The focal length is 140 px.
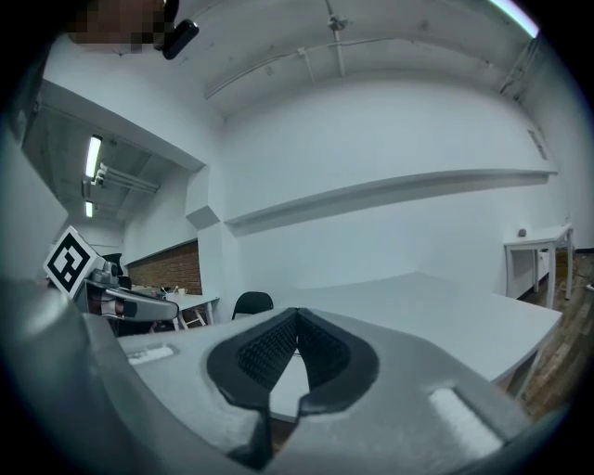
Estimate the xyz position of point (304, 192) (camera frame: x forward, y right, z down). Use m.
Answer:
(1.025, 0.037, -0.344)

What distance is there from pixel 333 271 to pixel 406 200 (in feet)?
2.647

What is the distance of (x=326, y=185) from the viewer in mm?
984

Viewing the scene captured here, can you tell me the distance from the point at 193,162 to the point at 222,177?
353 millimetres

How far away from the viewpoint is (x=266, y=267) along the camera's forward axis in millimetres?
1214

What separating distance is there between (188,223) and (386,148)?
2.197m

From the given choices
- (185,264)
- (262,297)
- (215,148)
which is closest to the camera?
(262,297)

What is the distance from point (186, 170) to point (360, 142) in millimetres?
2315

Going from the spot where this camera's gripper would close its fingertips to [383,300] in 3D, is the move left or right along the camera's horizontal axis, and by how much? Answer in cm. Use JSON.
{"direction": "right", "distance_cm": 39.8}

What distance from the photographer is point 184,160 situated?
42.02 inches

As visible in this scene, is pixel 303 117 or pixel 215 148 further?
pixel 215 148

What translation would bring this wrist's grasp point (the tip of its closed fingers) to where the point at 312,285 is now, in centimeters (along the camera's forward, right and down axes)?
(97.9, 10.6, 32.6)

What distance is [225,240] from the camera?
1.213 m

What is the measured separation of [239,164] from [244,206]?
1.565ft

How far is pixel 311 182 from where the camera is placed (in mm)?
1020

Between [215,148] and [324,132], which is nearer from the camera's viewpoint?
[324,132]

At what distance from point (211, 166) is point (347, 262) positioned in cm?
155.0

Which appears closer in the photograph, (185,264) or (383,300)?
(383,300)

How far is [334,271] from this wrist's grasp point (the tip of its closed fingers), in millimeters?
1001

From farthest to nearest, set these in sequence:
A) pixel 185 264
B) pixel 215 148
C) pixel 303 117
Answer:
pixel 185 264
pixel 215 148
pixel 303 117

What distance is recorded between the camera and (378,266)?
3.134 ft

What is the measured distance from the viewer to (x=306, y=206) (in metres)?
1.157

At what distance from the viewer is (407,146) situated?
0.823 m

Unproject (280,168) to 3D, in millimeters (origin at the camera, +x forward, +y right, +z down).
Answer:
(1108, -163, -591)

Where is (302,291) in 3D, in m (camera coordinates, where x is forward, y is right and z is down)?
(1.021, 0.016, 0.408)

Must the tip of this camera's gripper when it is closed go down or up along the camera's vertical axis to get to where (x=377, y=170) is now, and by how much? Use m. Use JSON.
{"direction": "up", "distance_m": 0.547}

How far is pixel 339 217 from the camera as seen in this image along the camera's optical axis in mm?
1073
